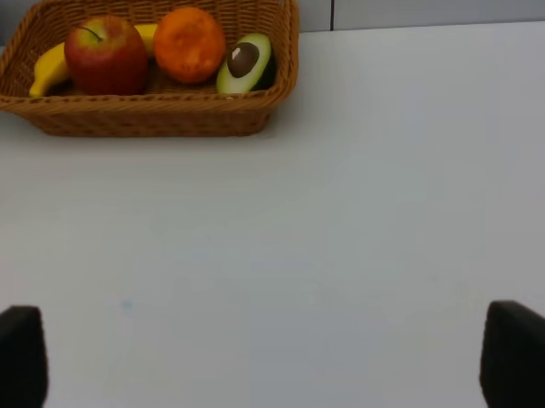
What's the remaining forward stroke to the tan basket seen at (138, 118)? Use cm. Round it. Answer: 41cm
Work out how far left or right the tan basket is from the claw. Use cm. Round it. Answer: left by 11cm
